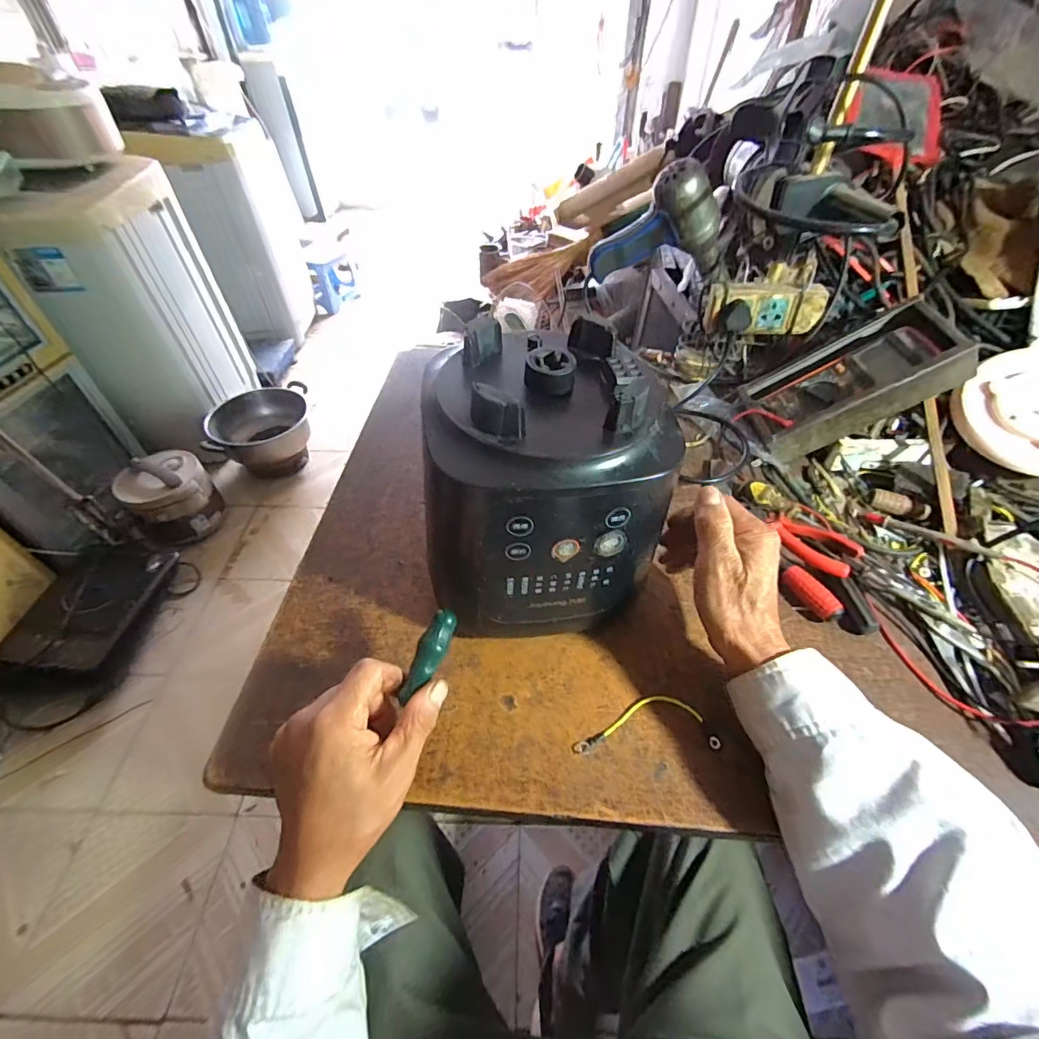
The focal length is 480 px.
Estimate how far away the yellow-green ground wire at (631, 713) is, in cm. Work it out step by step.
Edge pixels: (572, 746), (722, 742)
Physical size ≈ 11.6 cm
Size in pixels = √((722 − 572)² + (746 − 742)²) = 150 px
Depth = focal length × physical size / size in pixels = 480 × 11.6 / 150 = 37.1 cm
